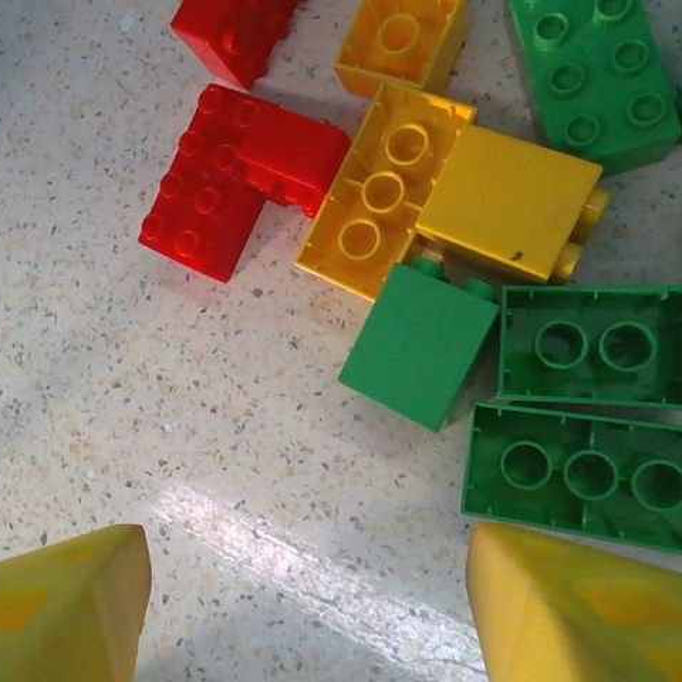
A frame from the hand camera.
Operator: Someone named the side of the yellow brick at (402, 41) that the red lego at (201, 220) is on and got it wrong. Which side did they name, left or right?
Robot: right
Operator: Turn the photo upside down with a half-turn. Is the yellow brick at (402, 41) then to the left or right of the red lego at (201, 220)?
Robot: left
